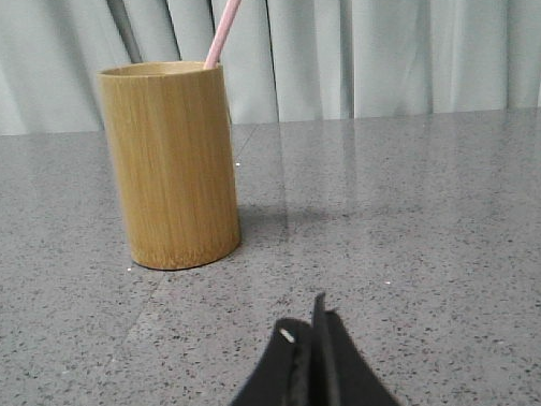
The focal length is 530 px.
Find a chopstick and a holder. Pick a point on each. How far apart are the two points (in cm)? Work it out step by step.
Chopstick: pixel (228, 15), depth ≈ 33.5 cm
Holder: pixel (171, 164), depth ≈ 33.6 cm
Gap in the image plane ≈ 10.1 cm
Depth gap = 33.6 − 33.5 = 0.1 cm
Distance = √(gap in the image plane² + depth gap²) = √(10.1² + 0.1²) = 10.1 cm
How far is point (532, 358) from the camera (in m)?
0.255
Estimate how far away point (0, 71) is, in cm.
77.1
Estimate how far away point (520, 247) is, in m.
0.362
